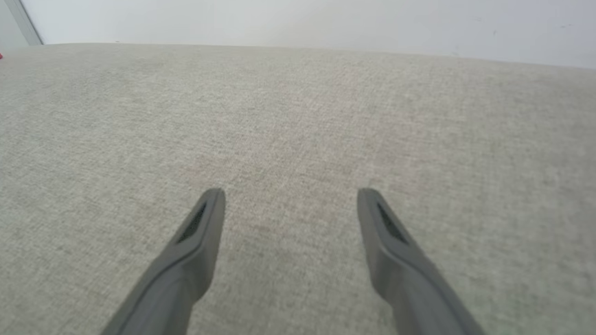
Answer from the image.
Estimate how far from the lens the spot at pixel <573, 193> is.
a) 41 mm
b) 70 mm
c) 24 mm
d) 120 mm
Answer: d
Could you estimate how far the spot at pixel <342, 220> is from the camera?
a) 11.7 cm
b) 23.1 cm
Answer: a
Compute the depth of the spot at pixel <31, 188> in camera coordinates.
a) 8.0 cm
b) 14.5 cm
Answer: b
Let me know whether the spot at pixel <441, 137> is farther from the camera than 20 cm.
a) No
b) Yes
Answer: a
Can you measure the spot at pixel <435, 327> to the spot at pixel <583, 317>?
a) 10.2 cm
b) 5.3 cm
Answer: b
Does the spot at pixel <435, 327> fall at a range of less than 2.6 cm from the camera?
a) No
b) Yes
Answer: a
